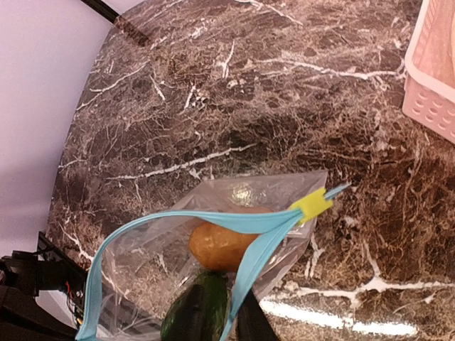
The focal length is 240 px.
- How far from the tips of my gripper is the basket seen at (429, 104)?
- 20.9 cm.
